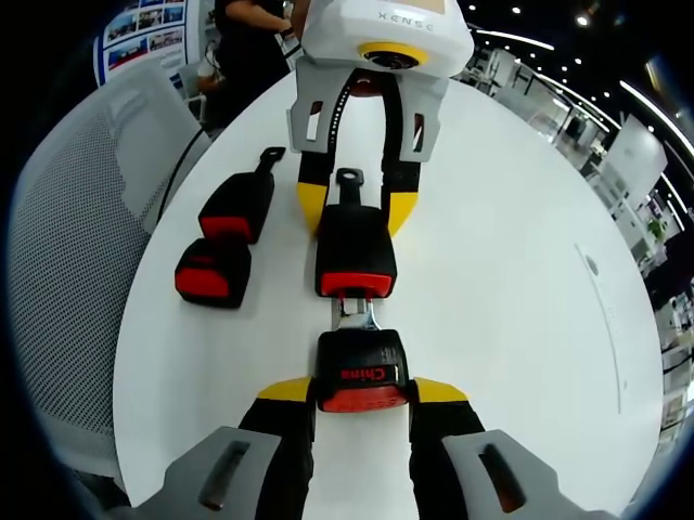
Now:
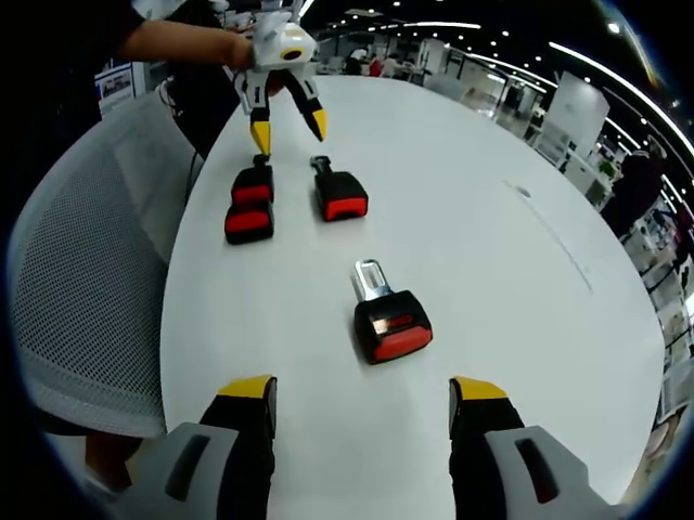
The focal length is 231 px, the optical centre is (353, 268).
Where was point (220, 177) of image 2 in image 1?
[215, 174]
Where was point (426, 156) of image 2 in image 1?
[496, 194]
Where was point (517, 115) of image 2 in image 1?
[576, 147]
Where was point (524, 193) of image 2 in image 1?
[592, 267]
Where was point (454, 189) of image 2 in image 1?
[523, 258]
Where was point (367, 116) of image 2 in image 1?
hidden
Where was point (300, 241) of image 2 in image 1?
[278, 326]
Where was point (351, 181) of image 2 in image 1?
[381, 239]
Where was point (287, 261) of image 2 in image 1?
[252, 358]
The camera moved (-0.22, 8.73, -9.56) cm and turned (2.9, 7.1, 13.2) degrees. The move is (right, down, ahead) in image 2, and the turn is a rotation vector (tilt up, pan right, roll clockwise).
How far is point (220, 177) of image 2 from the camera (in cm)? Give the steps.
In image 1: (215, 174)
Lens distortion: too large to triangulate
Estimated depth ≈ 30.1 cm
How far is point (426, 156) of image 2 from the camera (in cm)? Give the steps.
In image 1: (496, 194)
Lens distortion: too large to triangulate
Estimated depth ≈ 39.1 cm
